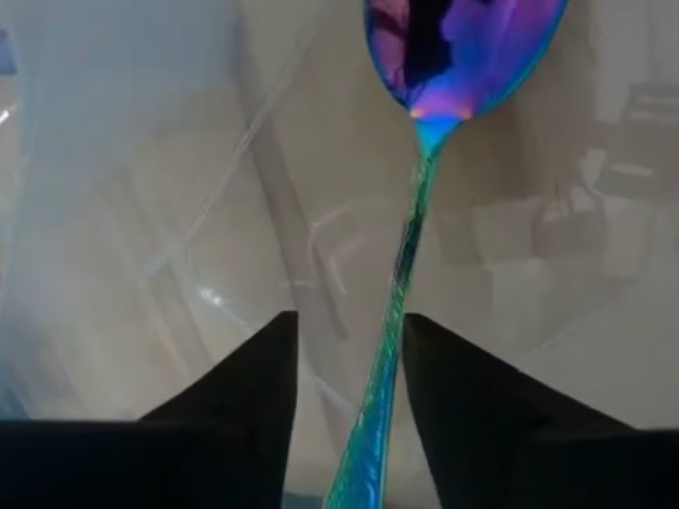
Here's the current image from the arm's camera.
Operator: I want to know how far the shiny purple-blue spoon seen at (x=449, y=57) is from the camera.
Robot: I'd estimate 9.5 centimetres.
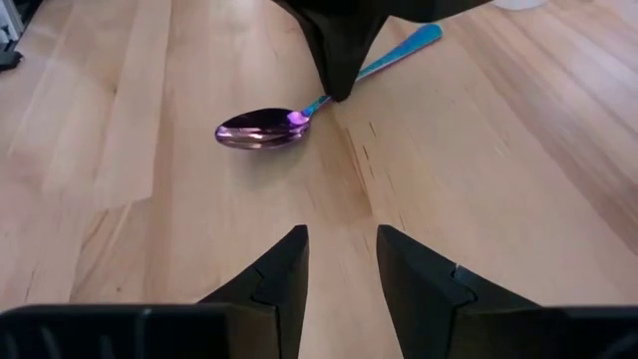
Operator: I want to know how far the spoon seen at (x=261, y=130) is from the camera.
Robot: I'd estimate 21.6 centimetres.
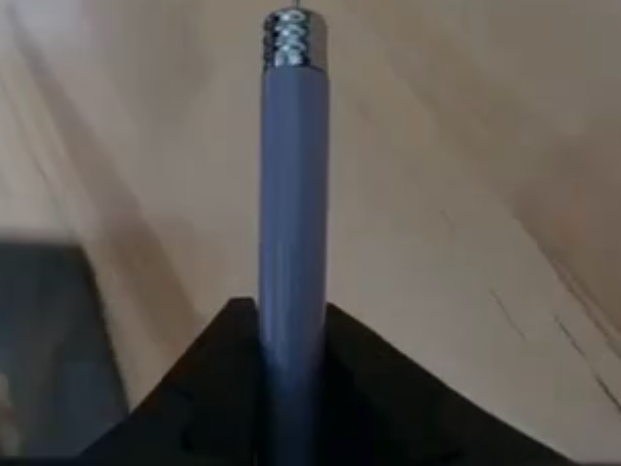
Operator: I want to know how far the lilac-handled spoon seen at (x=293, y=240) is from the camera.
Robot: I'd estimate 8.5 centimetres.
